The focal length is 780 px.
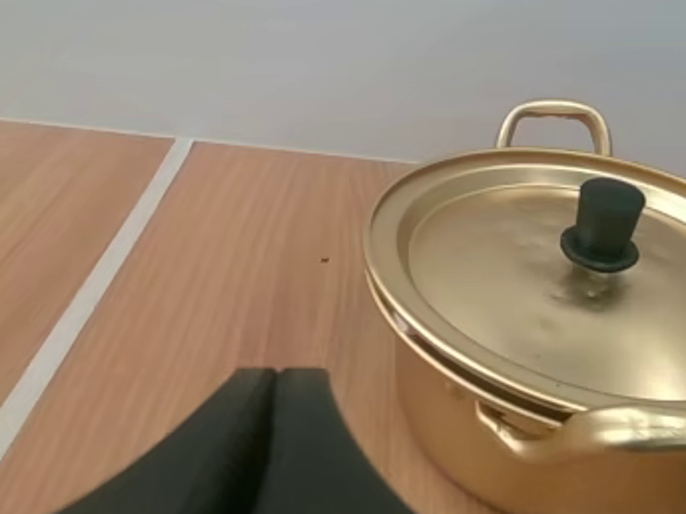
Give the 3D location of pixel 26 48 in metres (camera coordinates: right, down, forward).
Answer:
(-0.198, -0.131, 0.482)

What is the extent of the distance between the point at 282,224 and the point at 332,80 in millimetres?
104

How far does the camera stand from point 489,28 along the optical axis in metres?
0.440

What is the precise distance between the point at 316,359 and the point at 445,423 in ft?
0.287

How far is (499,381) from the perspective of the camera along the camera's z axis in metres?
0.226

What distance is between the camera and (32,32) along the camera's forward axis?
47.6 centimetres

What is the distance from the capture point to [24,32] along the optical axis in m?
0.477

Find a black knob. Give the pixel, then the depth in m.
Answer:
[603,224], 0.265 m

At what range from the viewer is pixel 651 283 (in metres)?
0.268

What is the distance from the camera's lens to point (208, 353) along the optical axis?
1.106ft

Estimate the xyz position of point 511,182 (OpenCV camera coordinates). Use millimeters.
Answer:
(75, -33, 340)

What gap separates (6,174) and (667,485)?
38.4 cm

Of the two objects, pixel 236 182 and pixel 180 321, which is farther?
pixel 236 182

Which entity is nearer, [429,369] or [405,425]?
[429,369]

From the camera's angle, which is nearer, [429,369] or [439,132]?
[429,369]

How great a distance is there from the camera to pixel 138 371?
1.070 feet

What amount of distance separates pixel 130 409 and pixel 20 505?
0.053m

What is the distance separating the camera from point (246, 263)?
0.395m
